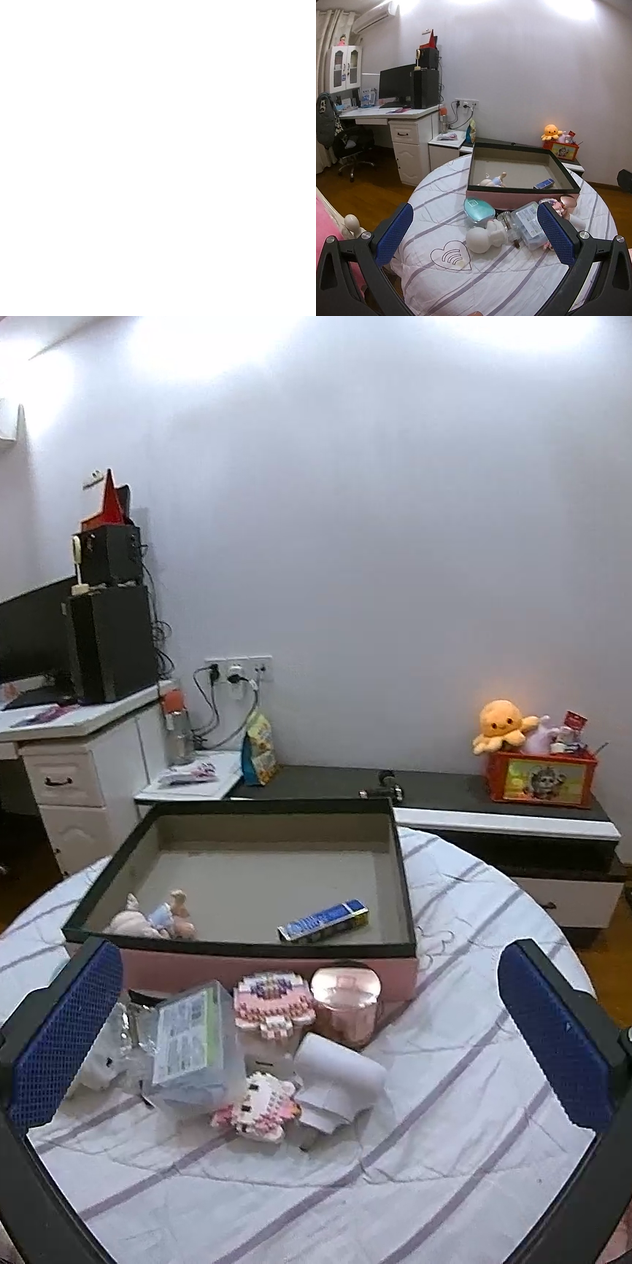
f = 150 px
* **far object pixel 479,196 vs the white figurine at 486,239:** pixel 479,196
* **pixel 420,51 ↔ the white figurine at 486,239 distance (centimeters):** 143.8
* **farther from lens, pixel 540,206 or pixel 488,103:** pixel 488,103
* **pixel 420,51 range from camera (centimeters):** 101.9
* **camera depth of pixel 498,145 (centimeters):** 50.0
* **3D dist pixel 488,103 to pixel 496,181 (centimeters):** 121.0
